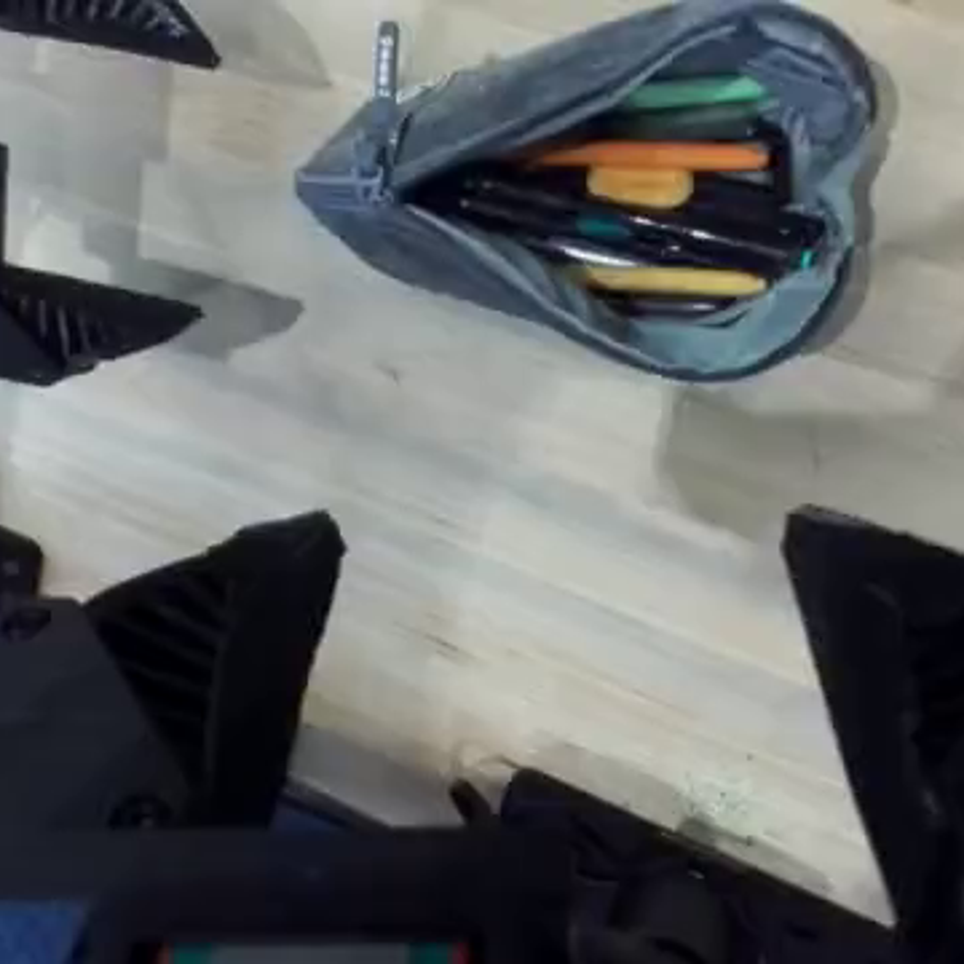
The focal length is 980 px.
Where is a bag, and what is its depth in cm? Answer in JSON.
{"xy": [518, 103], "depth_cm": 34.8}
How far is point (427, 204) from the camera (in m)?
0.39
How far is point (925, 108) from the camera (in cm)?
38.5
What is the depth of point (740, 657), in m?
0.45
